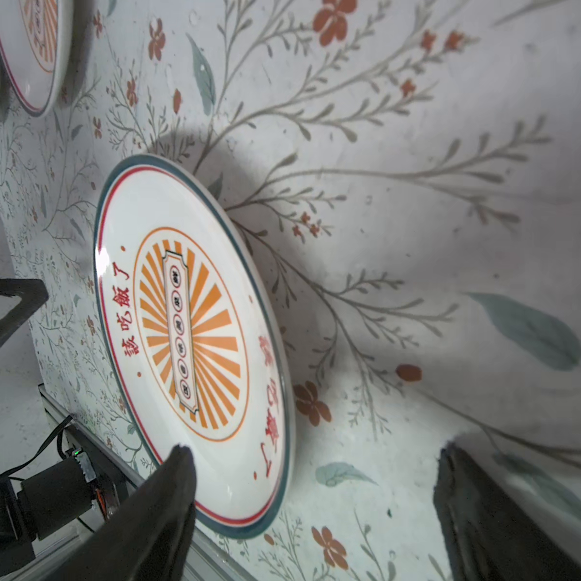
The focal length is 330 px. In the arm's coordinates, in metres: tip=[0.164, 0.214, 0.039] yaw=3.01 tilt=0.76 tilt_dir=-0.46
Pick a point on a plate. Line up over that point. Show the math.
Plate: at (193, 340)
Where the gripper would land: (367, 422)
Gap right in the image ≈ -0.102 m
Gap up in the image ≈ 0.004 m
Image right, in the arm's axes = (cos(yaw), sin(yaw)) = (cos(3.01), sin(3.01)) = (-0.991, 0.131)
Image up, in the arm's axes = (-sin(yaw), cos(yaw)) = (-0.131, -0.991)
Move = gap right × image right + gap up × image up = -0.102 × (-0.991, 0.131) + 0.004 × (-0.131, -0.991) = (0.101, -0.017) m
New position = tip + move = (0.164, 0.214) + (0.101, -0.017) = (0.265, 0.197) m
Length of the move = √(0.101² + (-0.017)²) = 0.102 m
Lined up to begin with (within 0.02 m)? 0.102 ≥ 0.02, so no
